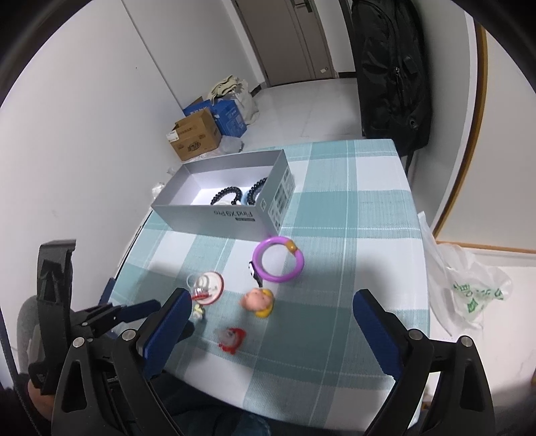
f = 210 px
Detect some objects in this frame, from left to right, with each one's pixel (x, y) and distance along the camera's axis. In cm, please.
gray cardboard box: [183, 204], 32.0 cm
brown cardboard box: [197, 133], 101.5 cm
blue box: [226, 115], 119.3 cm
white plastic bag: [228, 145], 115.2 cm
red toy figurine: [230, 339], 17.0 cm
black coiled hair tie: [237, 190], 30.2 cm
white plastic bag: [246, 104], 136.9 cm
black coiled hair tie: [251, 199], 27.5 cm
purple ring: [259, 251], 21.7 cm
yellow toy figurine: [260, 301], 17.6 cm

